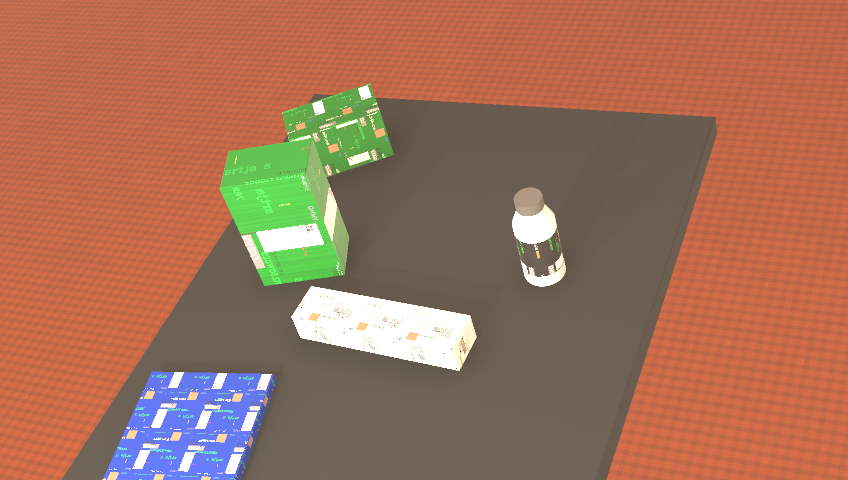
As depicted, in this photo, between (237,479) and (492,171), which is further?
(492,171)

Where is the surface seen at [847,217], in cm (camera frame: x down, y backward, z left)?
(-4.0, -218.8, -76.1)

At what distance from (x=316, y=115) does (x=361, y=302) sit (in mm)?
308

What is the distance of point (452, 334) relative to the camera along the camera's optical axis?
1.243 meters

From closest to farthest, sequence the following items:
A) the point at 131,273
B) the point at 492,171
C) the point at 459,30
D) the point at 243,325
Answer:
the point at 243,325
the point at 492,171
the point at 131,273
the point at 459,30

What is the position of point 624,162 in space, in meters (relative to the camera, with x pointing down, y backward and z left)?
(-0.091, -1.425, -0.235)

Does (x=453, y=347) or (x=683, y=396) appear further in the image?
(x=683, y=396)

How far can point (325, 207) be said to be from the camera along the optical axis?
4.442ft

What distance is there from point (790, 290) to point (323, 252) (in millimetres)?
1043

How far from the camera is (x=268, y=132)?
2.780 meters

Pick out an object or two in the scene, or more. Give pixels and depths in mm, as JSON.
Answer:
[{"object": "bottle", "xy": [537, 239], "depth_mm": 1264}]

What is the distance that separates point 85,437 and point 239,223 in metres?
1.050

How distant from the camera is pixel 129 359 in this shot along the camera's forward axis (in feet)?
7.715

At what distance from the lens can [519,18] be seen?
287.6cm

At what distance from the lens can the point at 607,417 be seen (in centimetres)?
117.0

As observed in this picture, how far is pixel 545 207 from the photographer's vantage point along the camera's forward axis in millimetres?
1263

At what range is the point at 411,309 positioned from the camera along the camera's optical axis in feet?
4.206

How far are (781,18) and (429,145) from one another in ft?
4.602
